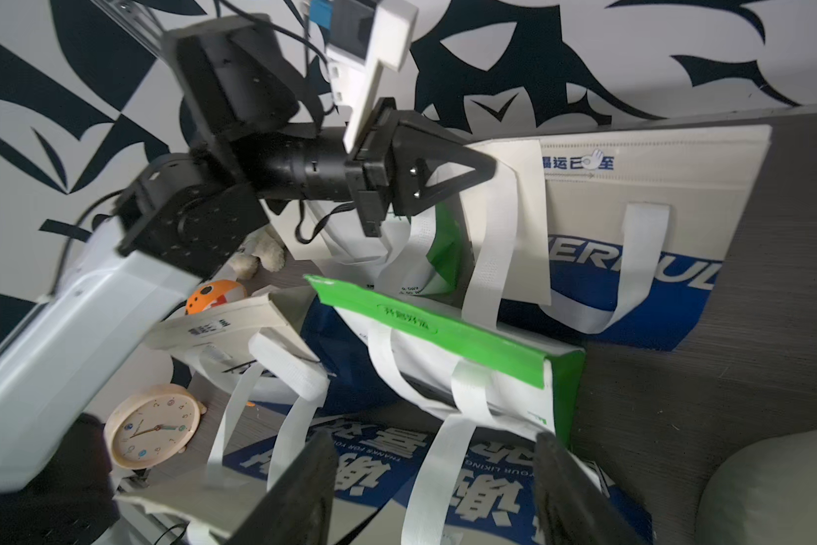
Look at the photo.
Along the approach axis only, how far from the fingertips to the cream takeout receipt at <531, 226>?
approx. 19 cm
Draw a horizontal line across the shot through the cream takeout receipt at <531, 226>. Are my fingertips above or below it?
below
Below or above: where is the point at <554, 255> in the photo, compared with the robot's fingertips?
above
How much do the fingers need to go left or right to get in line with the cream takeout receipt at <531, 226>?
right 7 cm
